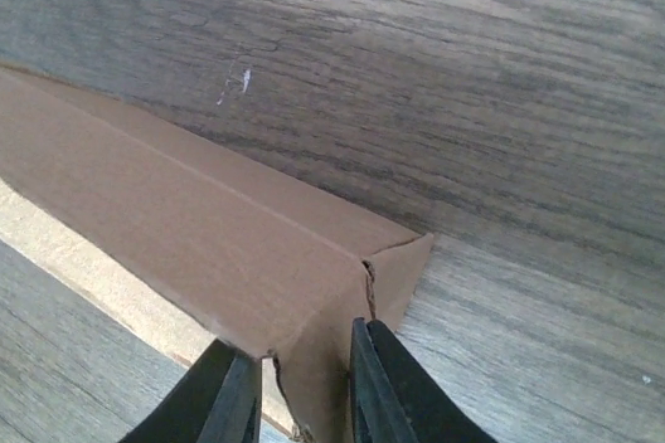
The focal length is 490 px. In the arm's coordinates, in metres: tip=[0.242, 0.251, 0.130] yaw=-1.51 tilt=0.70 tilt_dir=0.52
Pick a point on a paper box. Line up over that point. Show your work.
Paper box: at (197, 244)
Going straight down, the gripper lands at: (305, 349)
Gap right in the image ≈ -0.018 m
Gap up in the image ≈ 0.020 m
Image right, in the arm's axes = (cos(yaw), sin(yaw)) = (cos(-1.51), sin(-1.51)) = (0.061, -0.998)
Image up, in the arm's axes = (-sin(yaw), cos(yaw)) = (0.998, 0.061)
Move = gap right × image right + gap up × image up = -0.018 × (0.061, -0.998) + 0.020 × (0.998, 0.061) = (0.019, 0.019) m
Goal = tip + move = (0.242, 0.251) + (0.019, 0.019) = (0.261, 0.270) m
Length of the move = √(0.019² + 0.019²) = 0.027 m
Lined up already (within 0.02 m)? 0.027 ≥ 0.02, so no
